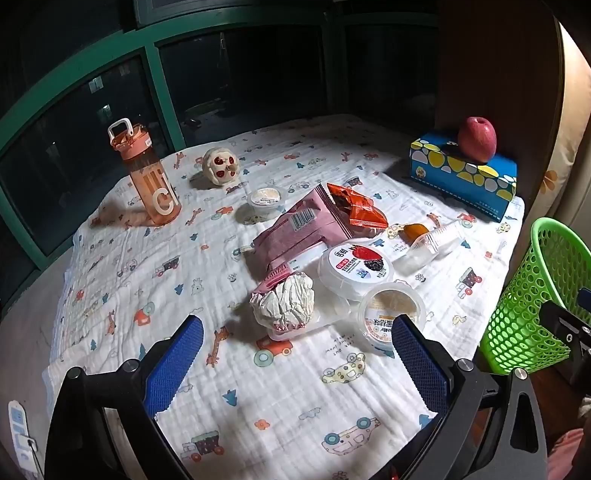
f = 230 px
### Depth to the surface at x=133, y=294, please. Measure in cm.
30.4 cm

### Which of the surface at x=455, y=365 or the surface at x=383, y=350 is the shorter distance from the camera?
The surface at x=455, y=365

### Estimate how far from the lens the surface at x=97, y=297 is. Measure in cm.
30.5 cm

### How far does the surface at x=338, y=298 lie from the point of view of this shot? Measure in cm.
25.3 cm

